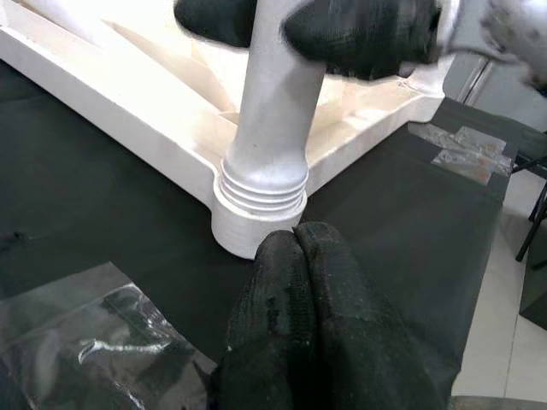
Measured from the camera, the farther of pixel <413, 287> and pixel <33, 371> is pixel <413, 287>.
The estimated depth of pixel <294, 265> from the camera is 73 mm.
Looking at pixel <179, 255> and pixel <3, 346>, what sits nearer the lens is pixel <3, 346>.
